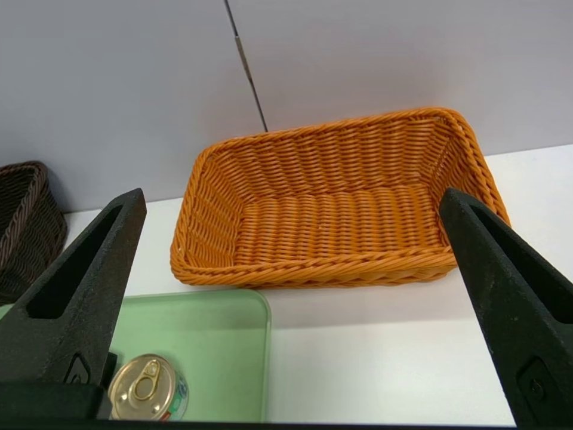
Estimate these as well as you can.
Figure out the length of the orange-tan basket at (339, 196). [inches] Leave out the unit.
11.9
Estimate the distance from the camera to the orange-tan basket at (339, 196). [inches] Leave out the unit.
18.7
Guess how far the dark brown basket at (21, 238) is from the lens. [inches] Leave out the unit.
18.2
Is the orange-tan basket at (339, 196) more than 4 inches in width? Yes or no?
yes
